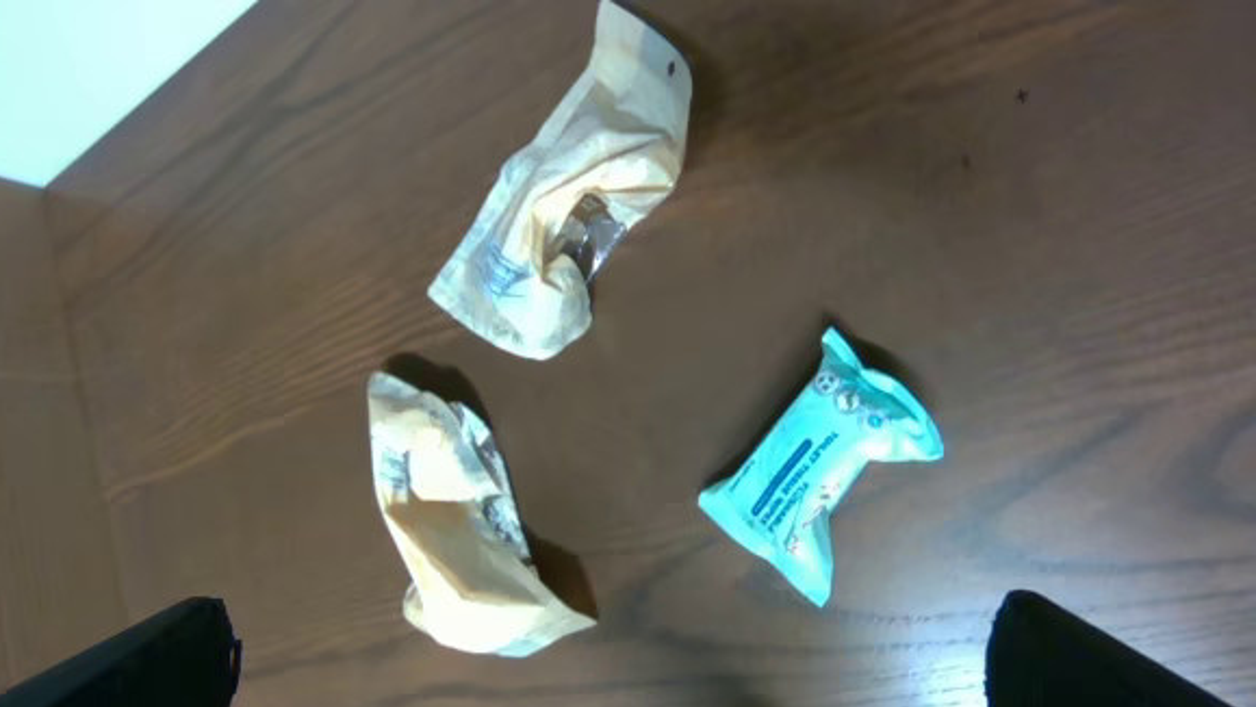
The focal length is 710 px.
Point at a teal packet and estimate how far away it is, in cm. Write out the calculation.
Position in the image: (853, 423)
Endpoints: (756, 554), (893, 381)
Apparent span = sqrt((893 - 756)**2 + (554 - 381)**2) = 221 px
True span ~ 11.2 cm
Depth = focal length * true span / apparent span = 710 * 11.2 / 221 = 36.0 cm
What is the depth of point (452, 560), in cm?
44.3
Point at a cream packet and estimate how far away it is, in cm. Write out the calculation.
Position in the image: (584, 183)
Endpoints: (490, 339), (668, 43)
Apparent span = sqrt((668 - 490)**2 + (339 - 43)**2) = 345 px
True span ~ 20.4 cm
Depth = focal length * true span / apparent span = 710 * 20.4 / 345 = 42.0 cm
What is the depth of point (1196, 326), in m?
0.32
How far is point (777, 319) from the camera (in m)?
0.40
